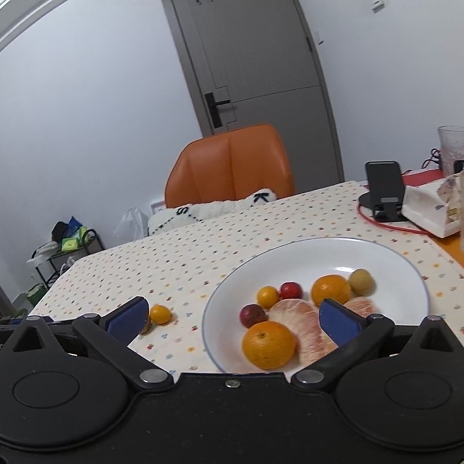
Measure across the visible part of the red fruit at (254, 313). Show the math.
Physical span ≈ 2.4 cm
Opposite edges: (240, 320), (263, 310)
Span in the image = √((263 - 240)² + (320 - 310)²) = 25 px
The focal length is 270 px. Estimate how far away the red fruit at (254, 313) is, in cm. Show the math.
Depth = focal length · physical span / span in the image = 270 · 2.4 / 25 = 25.9 cm
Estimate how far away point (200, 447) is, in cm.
3.6
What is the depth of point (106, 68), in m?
1.418
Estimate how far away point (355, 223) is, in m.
0.389
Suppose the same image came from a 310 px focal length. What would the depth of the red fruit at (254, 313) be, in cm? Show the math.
Depth = focal length · physical span / span in the image = 310 · 2.4 / 25 = 29.8 cm
